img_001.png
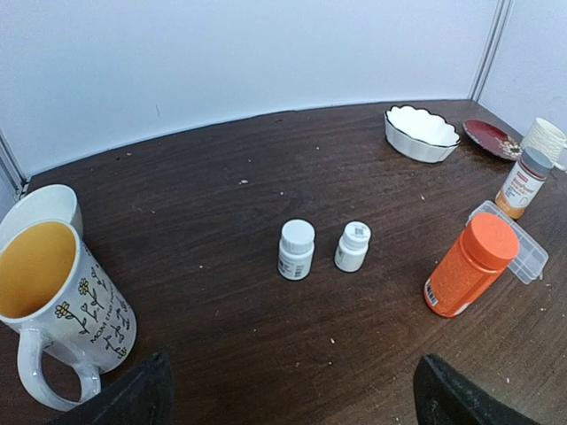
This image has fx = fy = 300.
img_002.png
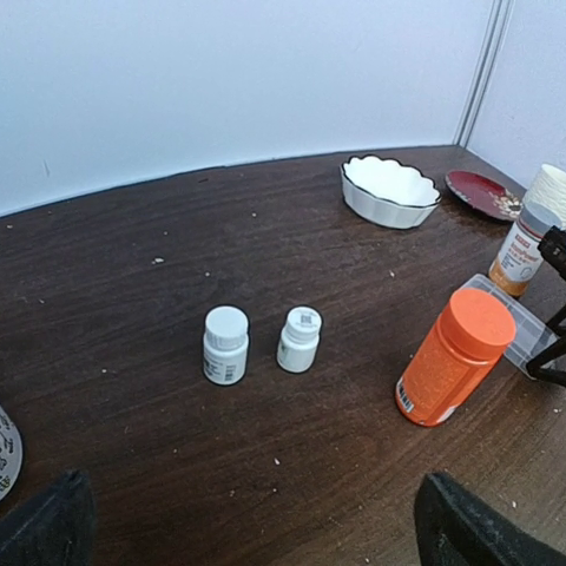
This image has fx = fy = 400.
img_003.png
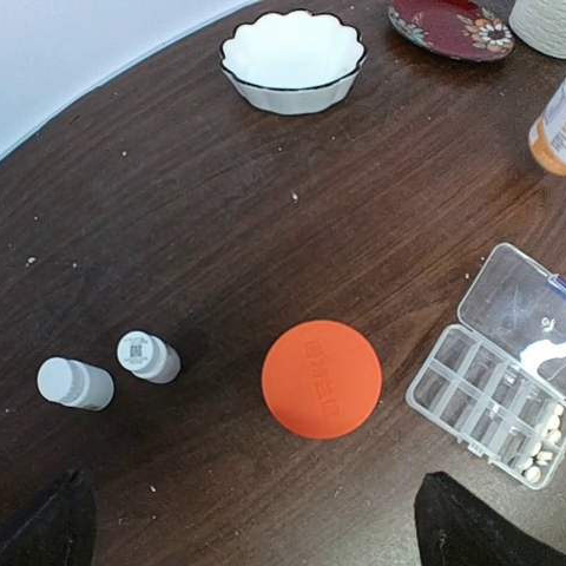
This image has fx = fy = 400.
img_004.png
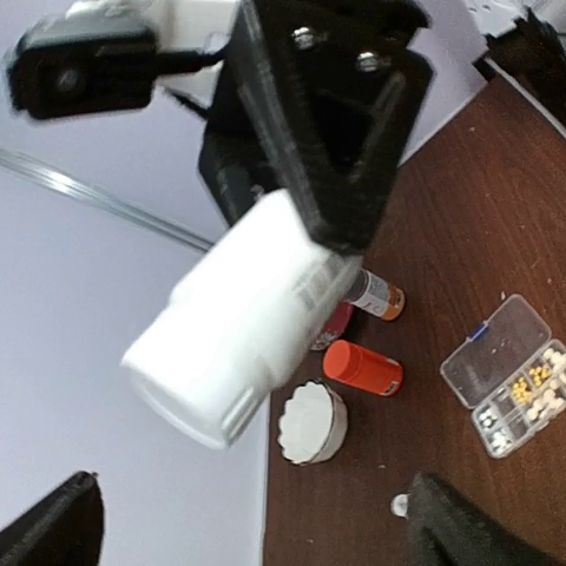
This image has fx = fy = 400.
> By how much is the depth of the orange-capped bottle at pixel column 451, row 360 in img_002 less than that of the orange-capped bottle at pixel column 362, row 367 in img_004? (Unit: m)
0.250
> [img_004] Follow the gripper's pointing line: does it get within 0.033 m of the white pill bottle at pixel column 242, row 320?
No
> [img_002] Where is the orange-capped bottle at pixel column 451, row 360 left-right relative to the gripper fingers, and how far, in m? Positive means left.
-0.127
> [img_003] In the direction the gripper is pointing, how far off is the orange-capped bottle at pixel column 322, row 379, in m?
0.072
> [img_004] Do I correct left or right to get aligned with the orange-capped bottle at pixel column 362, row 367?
right
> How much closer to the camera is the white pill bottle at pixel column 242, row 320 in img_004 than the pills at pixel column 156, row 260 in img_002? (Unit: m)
0.324
